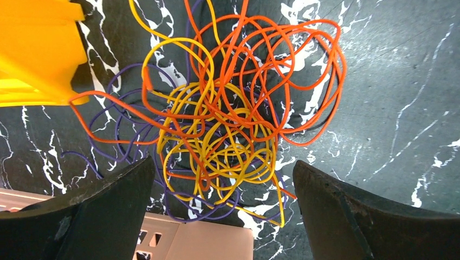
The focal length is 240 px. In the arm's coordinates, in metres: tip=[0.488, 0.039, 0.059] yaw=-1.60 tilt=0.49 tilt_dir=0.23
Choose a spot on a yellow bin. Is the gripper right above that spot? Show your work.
Yellow bin: pixel (42, 51)
Going straight down, the gripper lands at: (228, 140)
Offset right in the picture ~ -0.098 m
Offset up in the picture ~ 0.066 m
Picture right, in the arm's axes = (cos(yaw), sin(yaw)) = (cos(-1.60), sin(-1.60)) = (-0.029, -1.000)
Picture up, in the arm's axes = (-sin(yaw), cos(yaw)) = (1.000, -0.029)
Move = offset right * picture right + offset up * picture up = -0.098 * (-0.029, -1.000) + 0.066 * (1.000, -0.029) = (0.069, 0.096) m
Target = tip + move = (0.488, 0.039) + (0.069, 0.096) = (0.557, 0.135) m
Length of the move = sqrt(0.069**2 + 0.096**2) = 0.118 m
Lined up (within 0.02 m)? 0.118 >= 0.02, so no
